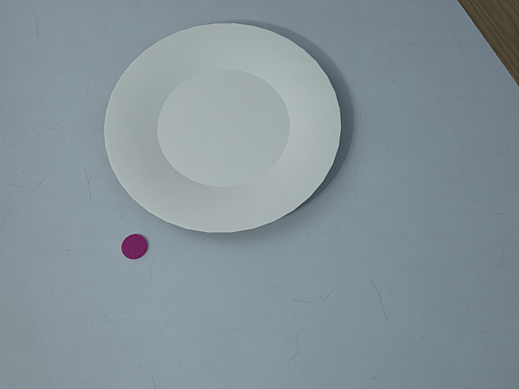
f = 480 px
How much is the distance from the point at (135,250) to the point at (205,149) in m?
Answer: 0.121 m
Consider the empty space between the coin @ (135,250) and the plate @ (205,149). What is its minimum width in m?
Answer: 0.026 m
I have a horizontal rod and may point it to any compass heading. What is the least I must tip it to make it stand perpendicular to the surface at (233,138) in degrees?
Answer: 90°
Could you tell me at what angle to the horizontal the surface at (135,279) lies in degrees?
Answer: 0°
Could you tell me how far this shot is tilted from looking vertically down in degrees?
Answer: 20°
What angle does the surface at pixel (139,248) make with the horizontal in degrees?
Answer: 0°
